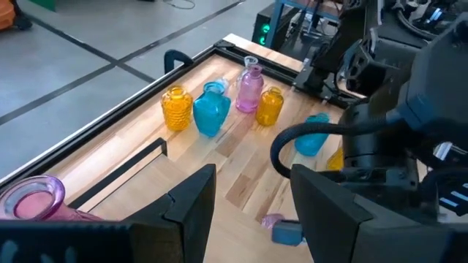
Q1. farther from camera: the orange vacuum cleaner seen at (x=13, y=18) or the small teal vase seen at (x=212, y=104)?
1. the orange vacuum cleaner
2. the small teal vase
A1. 1

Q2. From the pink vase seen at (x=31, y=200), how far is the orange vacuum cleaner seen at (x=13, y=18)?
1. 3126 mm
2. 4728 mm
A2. 1

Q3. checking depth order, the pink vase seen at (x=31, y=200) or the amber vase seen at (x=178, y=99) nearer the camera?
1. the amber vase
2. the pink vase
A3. 2

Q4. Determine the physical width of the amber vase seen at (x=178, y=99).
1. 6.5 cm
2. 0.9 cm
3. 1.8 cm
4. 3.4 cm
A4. 1

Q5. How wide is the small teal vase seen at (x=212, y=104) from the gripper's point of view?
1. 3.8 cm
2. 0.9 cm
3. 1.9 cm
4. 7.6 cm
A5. 4

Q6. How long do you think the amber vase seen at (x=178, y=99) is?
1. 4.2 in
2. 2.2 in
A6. 1

